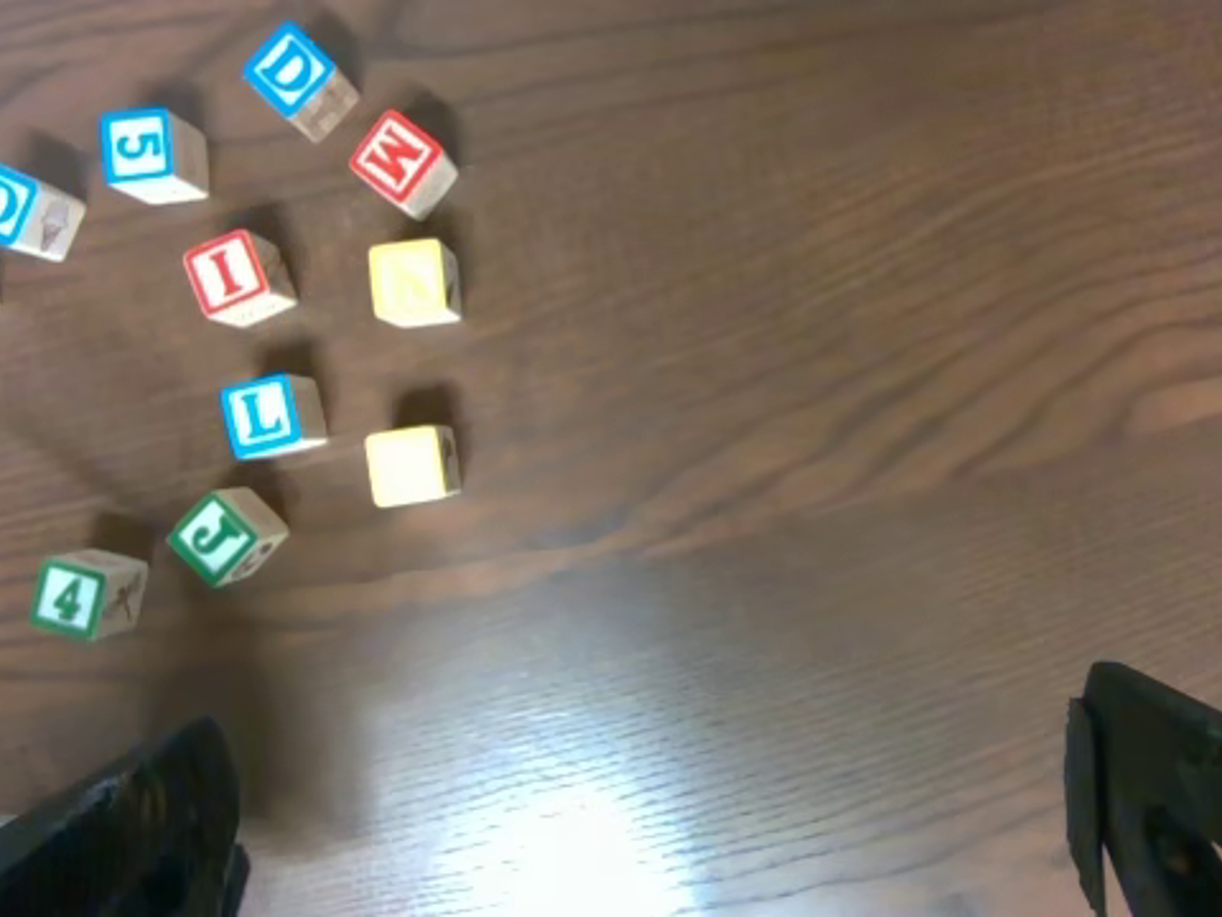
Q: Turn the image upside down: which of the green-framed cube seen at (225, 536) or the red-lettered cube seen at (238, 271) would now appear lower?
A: The red-lettered cube.
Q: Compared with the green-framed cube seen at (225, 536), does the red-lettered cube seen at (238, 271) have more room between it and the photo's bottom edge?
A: Yes.
